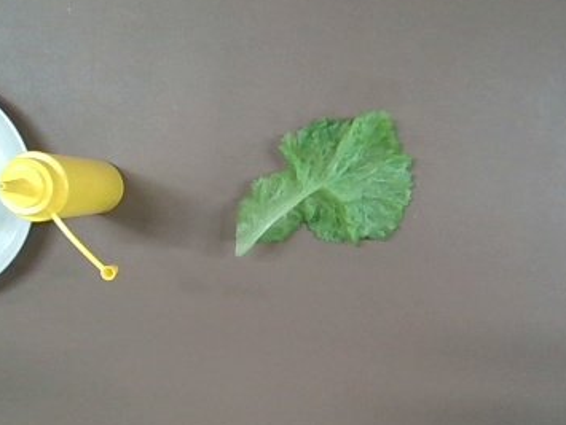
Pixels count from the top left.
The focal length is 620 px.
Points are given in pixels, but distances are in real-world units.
How much distance lies between the point at (201,290) and the point at (303,126), point to point? No need to be exact. About 175 mm.
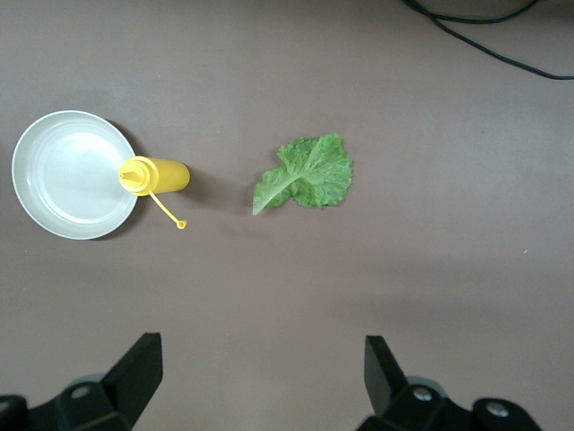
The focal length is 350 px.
How much distance lies between the point at (517,193) and the point at (480,200), point to point? No need to be exact. About 60 mm.
